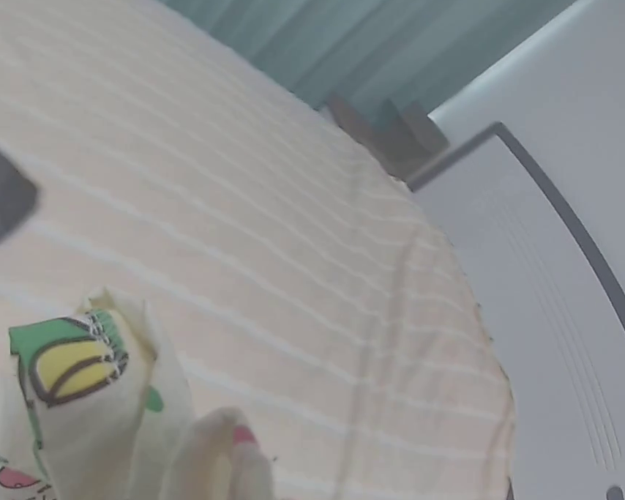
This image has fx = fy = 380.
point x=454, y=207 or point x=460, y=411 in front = point x=460, y=411
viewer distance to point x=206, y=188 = 0.51 m
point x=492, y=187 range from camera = 1.32 m
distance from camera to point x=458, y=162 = 1.47 m
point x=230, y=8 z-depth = 1.26 m
